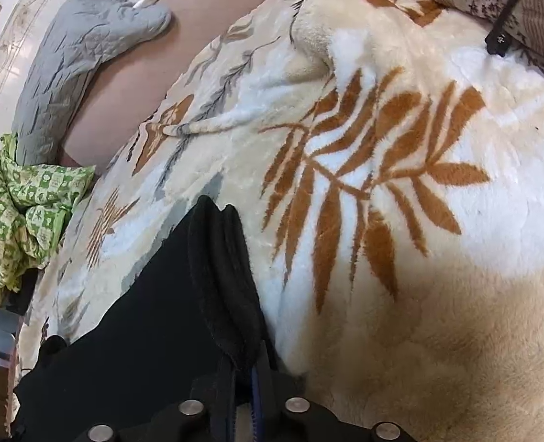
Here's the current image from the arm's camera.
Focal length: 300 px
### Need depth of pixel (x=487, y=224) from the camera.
84 millimetres

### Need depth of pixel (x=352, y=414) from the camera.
85 millimetres

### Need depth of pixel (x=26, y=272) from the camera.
700 millimetres

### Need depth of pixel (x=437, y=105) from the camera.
107 millimetres

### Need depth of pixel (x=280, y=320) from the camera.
121 millimetres

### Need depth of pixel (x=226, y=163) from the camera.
227 millimetres

